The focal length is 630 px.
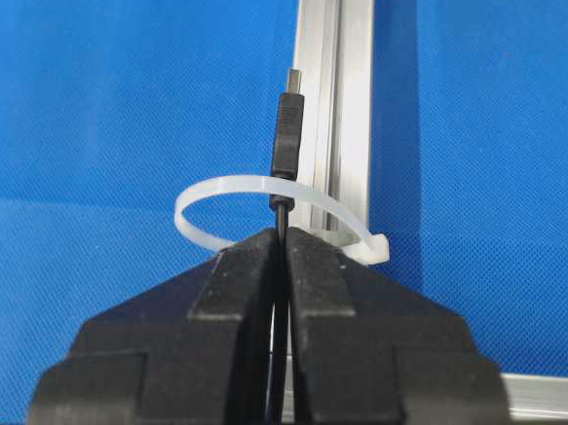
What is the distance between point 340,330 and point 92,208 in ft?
0.584

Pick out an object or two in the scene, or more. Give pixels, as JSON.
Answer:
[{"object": "thin black wire", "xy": [288, 134]}]

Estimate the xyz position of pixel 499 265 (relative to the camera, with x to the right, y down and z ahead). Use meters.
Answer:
(0.077, 0.019, 0.226)

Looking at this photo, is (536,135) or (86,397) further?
(536,135)

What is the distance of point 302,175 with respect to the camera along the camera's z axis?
0.211m

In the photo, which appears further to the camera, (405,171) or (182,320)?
(405,171)

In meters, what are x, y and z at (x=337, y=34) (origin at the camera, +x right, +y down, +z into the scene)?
(0.020, -0.068, 0.243)

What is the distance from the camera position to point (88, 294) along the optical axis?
0.223 meters

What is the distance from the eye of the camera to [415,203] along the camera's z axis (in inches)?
9.39

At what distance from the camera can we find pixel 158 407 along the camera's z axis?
0.066m

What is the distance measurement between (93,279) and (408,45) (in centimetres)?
16.3

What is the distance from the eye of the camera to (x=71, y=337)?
0.706 ft

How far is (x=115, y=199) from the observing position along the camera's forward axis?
9.45 inches

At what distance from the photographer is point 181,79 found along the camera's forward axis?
10.45 inches

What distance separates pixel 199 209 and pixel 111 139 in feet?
0.160

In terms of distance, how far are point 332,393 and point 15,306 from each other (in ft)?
0.597

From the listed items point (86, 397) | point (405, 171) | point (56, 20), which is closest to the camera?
point (86, 397)

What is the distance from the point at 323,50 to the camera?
238 millimetres
